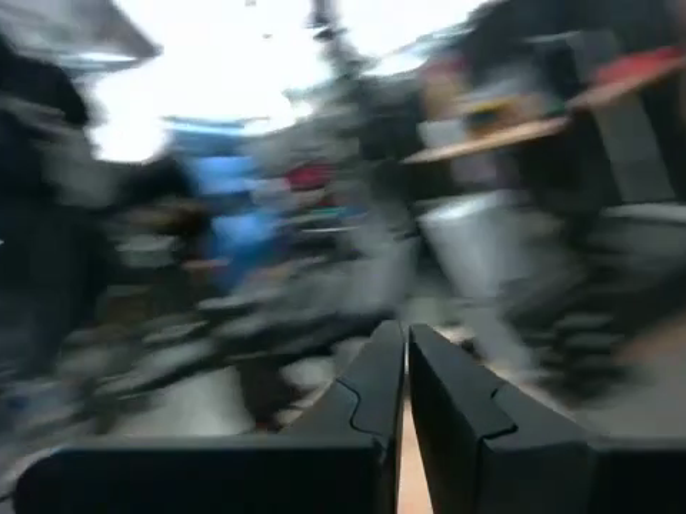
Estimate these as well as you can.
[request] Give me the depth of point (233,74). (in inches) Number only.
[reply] 127.7
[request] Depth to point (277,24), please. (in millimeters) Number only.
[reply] 3237
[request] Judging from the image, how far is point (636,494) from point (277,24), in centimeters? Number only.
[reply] 362.5
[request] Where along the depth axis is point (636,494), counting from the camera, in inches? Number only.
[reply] 1.4
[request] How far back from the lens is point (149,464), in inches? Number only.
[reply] 1.4
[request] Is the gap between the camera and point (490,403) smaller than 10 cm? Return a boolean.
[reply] true
